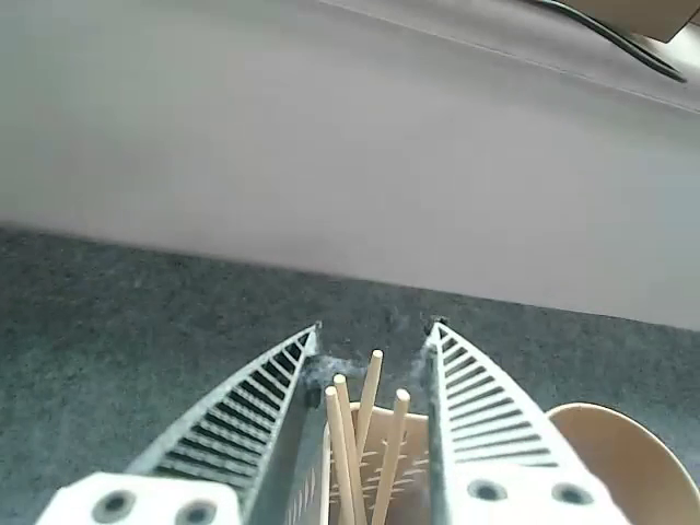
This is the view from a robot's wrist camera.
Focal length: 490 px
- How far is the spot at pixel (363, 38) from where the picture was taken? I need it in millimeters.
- Around 308 mm
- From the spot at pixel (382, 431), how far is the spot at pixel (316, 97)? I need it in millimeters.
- Around 222 mm
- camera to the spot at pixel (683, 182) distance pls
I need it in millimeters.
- Around 397 mm
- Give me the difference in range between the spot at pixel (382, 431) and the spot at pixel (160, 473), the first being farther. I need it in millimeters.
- Around 149 mm
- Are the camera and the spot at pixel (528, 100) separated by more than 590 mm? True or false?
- False
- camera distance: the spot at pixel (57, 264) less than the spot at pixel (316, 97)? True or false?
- False
